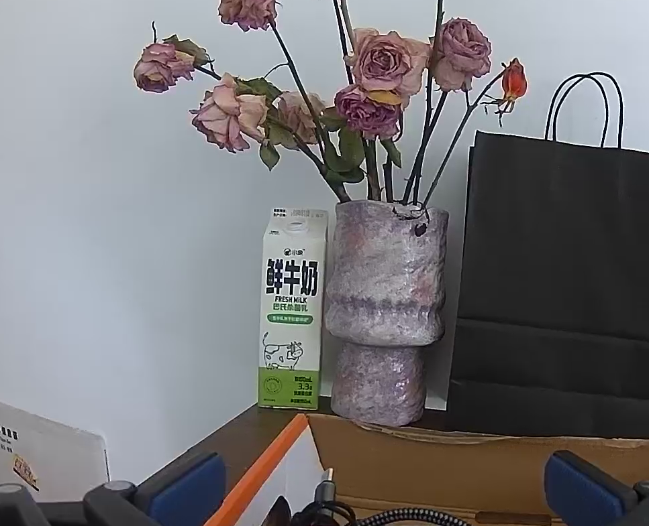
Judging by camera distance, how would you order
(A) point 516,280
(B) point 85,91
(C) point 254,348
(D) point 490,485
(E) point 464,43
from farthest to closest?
(B) point 85,91
(C) point 254,348
(A) point 516,280
(E) point 464,43
(D) point 490,485

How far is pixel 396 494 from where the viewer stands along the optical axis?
1.093 feet

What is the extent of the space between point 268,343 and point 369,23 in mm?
438

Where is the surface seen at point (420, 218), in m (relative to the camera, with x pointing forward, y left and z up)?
(0.497, -0.095, 0.046)

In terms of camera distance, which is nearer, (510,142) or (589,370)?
(589,370)

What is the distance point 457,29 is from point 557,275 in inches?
10.32

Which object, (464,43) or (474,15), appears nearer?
(464,43)

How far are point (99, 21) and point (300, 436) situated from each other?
82.4cm

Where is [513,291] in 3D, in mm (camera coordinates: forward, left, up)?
(477, -188, -26)

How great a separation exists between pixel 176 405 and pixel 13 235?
0.484 meters

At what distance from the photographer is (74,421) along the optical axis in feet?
2.640

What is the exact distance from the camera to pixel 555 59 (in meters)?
0.552

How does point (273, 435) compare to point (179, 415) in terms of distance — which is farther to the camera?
point (179, 415)

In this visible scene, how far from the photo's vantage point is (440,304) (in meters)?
0.526

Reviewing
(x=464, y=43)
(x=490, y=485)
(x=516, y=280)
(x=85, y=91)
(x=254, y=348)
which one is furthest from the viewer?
(x=85, y=91)

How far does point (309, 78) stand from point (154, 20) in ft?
1.044

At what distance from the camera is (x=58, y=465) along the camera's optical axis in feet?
2.684

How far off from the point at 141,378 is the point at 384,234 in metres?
0.479

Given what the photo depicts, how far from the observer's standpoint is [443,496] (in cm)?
32.5

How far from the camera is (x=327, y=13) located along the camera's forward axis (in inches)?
25.35

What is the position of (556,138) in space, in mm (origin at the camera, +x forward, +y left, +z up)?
(545, -272, 158)

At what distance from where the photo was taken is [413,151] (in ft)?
1.803

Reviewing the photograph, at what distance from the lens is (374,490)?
337 mm
